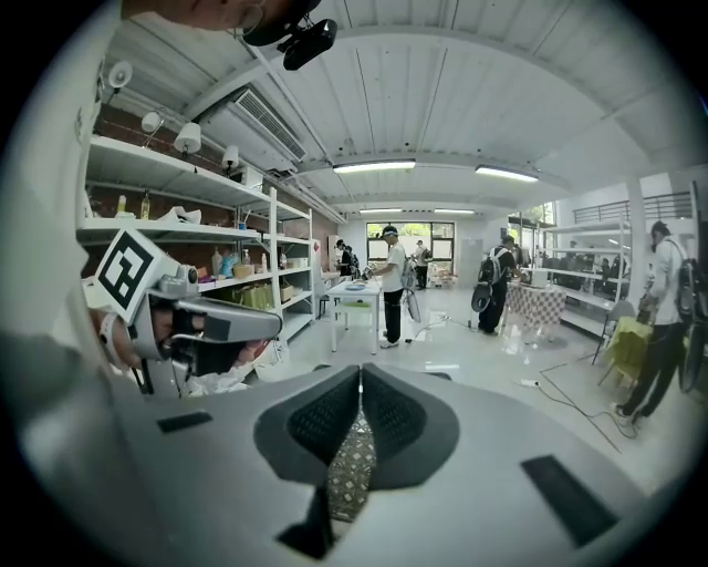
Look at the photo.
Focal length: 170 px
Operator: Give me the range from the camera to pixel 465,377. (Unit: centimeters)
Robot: 138.9 cm
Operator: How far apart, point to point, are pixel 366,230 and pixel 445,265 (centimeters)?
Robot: 286.1 cm
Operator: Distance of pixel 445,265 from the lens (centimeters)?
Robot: 525.1 cm
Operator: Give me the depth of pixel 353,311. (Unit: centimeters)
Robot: 195.8 cm
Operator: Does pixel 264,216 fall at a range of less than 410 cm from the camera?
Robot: yes
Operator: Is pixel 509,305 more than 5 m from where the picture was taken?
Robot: no
